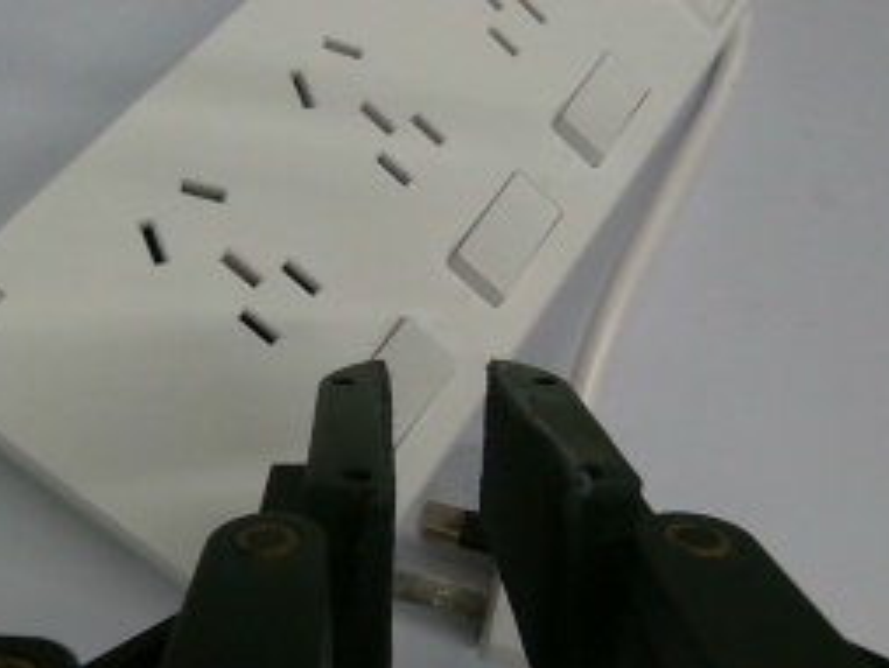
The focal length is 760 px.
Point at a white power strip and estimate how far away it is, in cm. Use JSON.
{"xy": [341, 204], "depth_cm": 14.6}
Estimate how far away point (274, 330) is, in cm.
13.7
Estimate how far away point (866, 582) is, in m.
0.210
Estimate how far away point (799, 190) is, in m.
0.226
